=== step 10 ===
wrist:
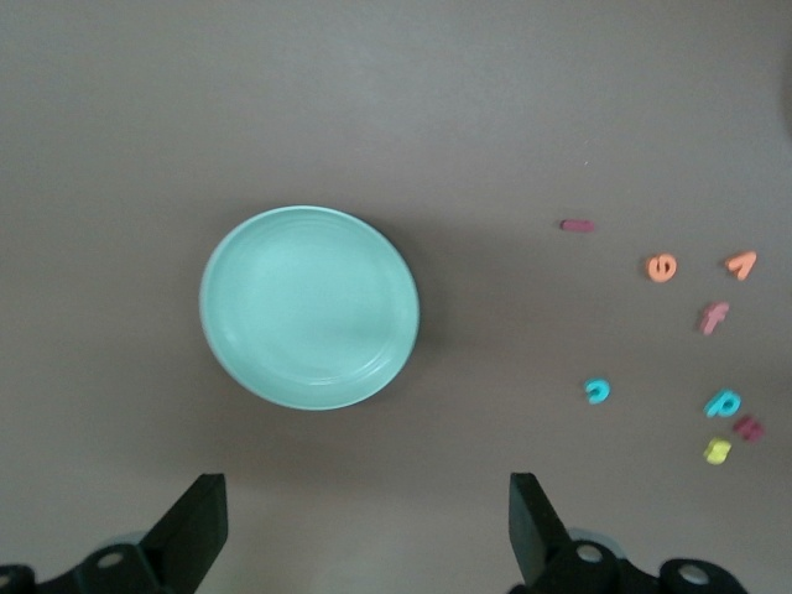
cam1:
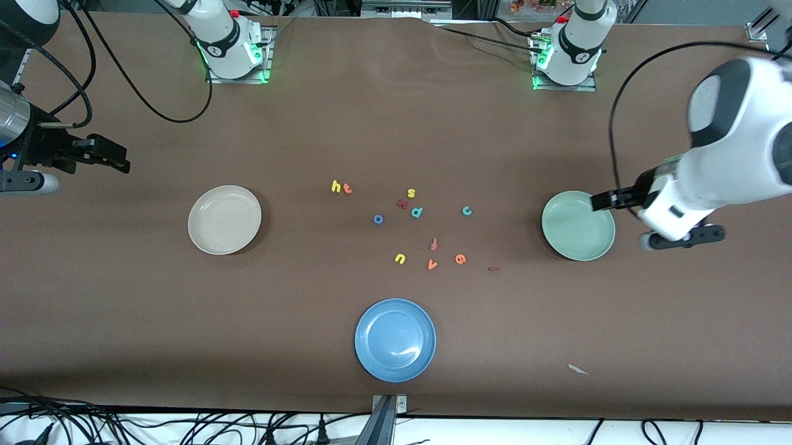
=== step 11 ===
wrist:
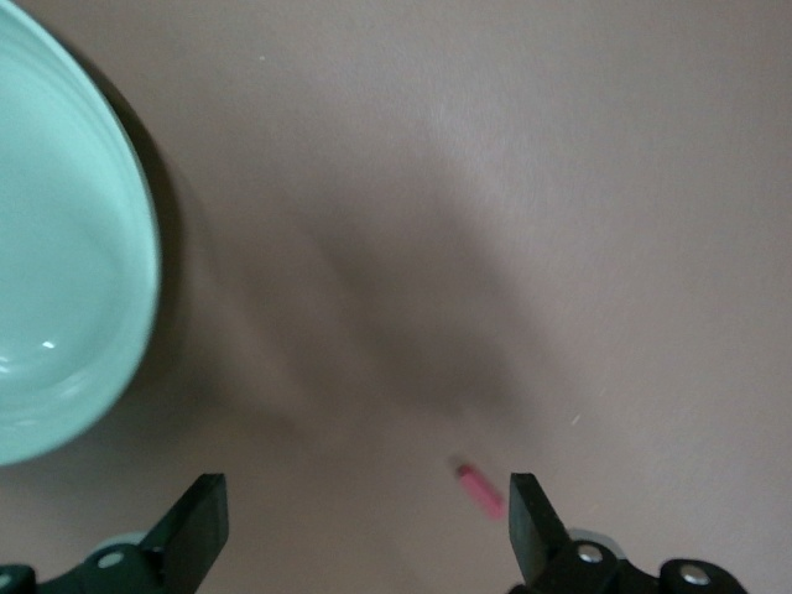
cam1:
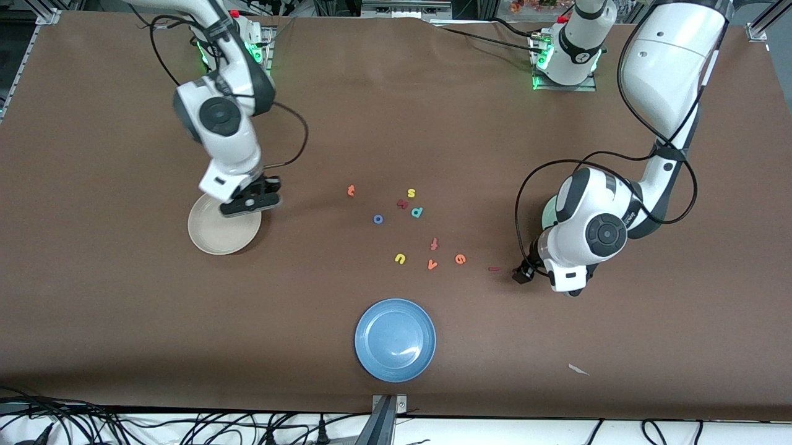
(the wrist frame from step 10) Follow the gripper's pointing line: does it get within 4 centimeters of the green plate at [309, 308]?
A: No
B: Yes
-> A
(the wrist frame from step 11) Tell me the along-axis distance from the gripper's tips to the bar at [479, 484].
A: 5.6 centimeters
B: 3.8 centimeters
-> A
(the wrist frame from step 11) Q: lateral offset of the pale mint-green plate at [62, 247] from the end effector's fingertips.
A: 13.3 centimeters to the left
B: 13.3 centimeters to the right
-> A
